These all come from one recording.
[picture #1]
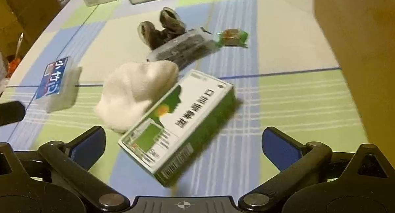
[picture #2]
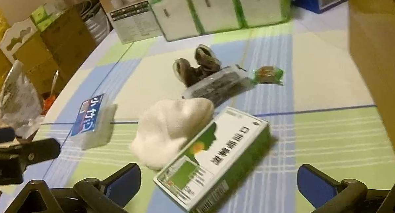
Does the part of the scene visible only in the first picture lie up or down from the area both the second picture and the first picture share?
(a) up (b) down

b

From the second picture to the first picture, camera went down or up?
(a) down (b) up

a

